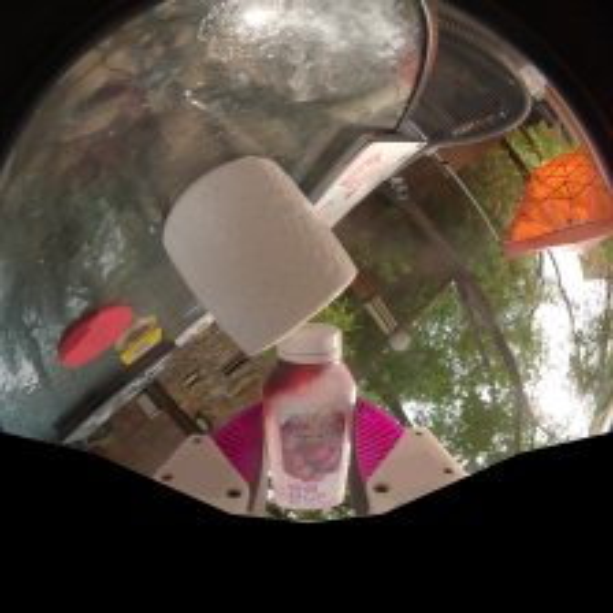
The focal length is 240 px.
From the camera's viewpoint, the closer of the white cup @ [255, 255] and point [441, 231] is the white cup @ [255, 255].
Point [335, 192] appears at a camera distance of 24.2 cm.
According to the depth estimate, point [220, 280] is 11.5 cm from the camera.
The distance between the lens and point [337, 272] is 11.9 cm.
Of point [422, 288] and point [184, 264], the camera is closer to point [184, 264].
